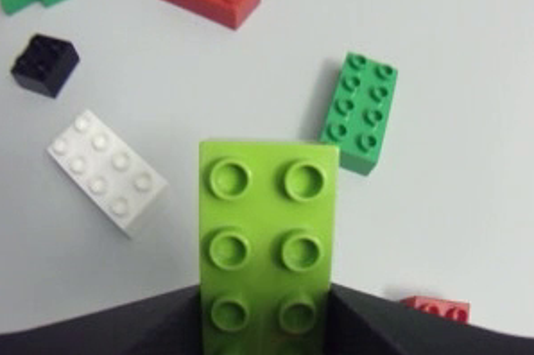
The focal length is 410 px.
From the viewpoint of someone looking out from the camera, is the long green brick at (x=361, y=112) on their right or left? right
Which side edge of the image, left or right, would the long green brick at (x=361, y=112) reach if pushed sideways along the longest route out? left
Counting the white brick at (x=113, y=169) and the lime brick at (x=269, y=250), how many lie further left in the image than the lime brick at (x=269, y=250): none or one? one
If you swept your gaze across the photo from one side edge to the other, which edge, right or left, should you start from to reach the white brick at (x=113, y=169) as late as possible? right
